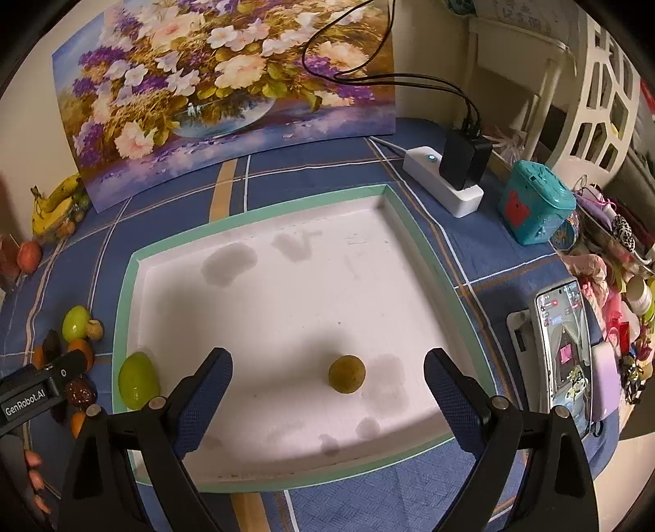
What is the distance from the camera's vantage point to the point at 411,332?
18.9 centimetres

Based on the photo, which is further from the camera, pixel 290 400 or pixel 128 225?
pixel 128 225

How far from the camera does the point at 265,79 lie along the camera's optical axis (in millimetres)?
271

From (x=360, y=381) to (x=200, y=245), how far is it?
0.203 metres

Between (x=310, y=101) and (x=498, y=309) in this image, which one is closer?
(x=498, y=309)

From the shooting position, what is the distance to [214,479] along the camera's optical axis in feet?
0.433

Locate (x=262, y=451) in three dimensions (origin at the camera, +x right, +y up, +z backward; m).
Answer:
(-0.046, -0.123, -0.147)

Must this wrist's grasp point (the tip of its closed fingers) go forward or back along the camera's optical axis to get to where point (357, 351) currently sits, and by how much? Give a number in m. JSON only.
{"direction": "forward", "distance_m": 0.055}

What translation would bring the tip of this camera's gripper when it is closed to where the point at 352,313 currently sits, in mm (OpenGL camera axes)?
(20, 10, -72)

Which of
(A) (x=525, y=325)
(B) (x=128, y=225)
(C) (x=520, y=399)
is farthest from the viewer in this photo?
(B) (x=128, y=225)

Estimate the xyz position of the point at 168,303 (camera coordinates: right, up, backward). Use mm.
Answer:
(-156, -22, -213)

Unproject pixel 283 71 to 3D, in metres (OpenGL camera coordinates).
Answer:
(-0.063, 0.305, -0.268)

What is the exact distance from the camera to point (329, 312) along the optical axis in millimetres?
202

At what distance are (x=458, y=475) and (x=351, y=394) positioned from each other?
112 millimetres

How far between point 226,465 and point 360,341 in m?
0.145

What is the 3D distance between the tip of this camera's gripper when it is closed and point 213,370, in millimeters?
62

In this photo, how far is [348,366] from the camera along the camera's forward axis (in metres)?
0.159

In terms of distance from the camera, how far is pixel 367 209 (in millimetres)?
259

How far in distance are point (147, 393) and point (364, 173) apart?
0.341 meters

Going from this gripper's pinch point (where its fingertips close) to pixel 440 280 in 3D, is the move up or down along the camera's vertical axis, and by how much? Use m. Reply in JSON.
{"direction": "up", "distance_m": 0.037}

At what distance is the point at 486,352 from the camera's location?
0.177 metres

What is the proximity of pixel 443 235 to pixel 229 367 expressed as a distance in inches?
9.21

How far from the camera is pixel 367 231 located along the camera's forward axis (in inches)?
9.63

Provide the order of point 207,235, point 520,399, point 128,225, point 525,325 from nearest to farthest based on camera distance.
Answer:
point 520,399 < point 525,325 < point 207,235 < point 128,225

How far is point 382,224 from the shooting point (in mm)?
248

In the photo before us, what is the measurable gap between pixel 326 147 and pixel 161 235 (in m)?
0.270

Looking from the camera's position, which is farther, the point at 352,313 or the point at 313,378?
the point at 352,313
